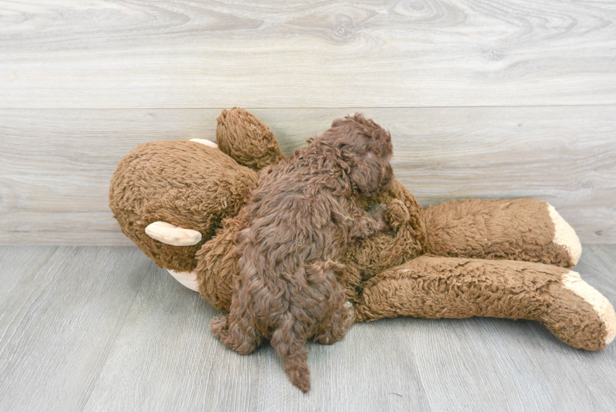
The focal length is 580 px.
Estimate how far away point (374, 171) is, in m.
0.69
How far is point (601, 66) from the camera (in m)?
0.81
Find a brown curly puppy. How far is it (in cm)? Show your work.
Position in the image: (305, 243)
Opposite edges: (250, 352), (357, 114)
Size in the image = √((357 - 250)² + (352 - 114)²) = 261 px
Actual size ≈ 30.0 cm
Distance = focal length × actual size / size in the image = 580 × 30.0 / 261 = 66.7 cm
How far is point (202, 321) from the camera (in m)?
0.75
